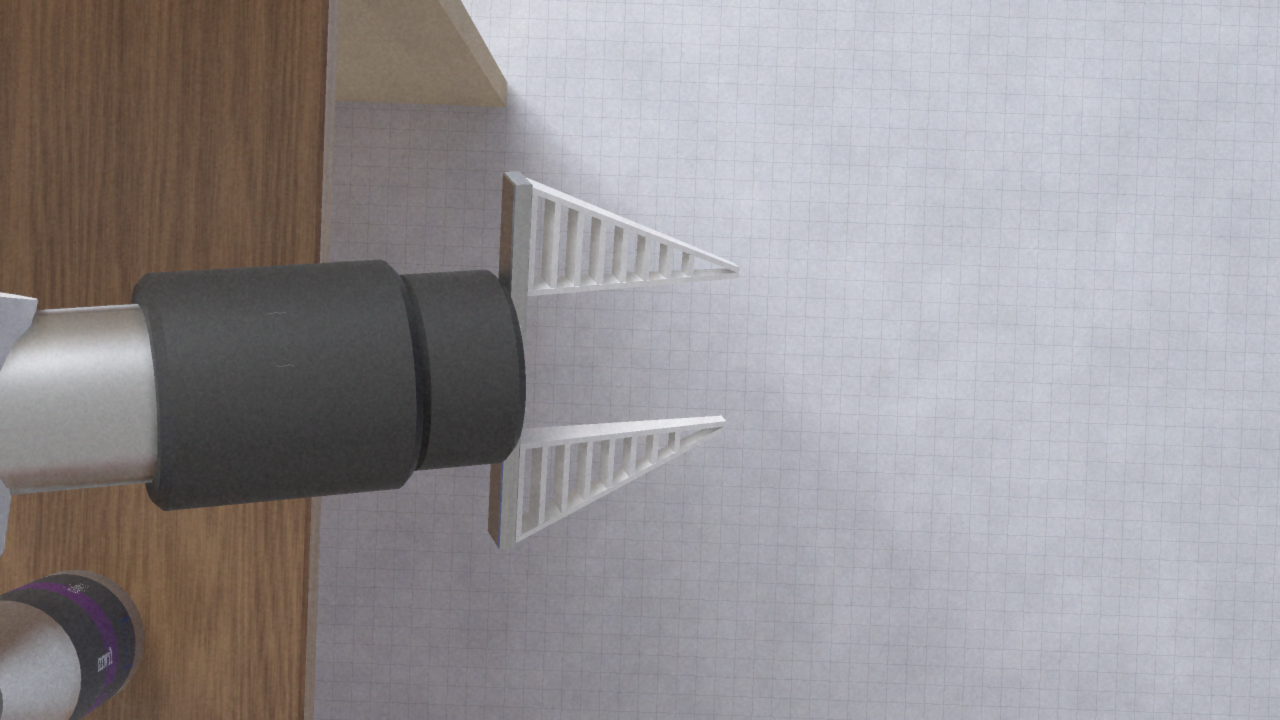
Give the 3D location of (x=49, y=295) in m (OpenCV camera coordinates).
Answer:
(-0.228, -0.025, 0.842)

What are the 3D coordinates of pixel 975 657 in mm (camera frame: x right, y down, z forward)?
(266, 236, 1730)

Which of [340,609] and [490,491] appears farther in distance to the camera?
[340,609]

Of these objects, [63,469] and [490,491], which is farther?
[490,491]

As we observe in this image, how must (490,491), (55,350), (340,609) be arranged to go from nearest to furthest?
(55,350), (490,491), (340,609)

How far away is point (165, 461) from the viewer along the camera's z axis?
2.056 ft

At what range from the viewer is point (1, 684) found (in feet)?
2.308

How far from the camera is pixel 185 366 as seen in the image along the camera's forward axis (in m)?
0.621

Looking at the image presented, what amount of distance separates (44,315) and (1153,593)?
4.118ft

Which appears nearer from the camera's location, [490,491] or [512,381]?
[512,381]

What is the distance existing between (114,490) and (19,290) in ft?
0.280

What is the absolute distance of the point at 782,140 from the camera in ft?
5.657

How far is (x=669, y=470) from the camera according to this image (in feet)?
5.671

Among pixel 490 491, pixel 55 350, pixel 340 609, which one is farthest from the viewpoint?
pixel 340 609

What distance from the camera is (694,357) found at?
68.00 inches

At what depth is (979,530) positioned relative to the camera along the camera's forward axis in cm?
172.9

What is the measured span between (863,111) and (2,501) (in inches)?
46.45

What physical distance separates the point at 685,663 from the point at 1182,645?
395 millimetres

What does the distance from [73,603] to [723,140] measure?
1015 mm

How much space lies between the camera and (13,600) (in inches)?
29.52

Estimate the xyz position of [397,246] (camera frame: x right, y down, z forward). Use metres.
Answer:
(-0.192, -0.090, 1.726)

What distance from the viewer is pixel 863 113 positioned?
172.4 centimetres

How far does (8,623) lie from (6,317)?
0.153m
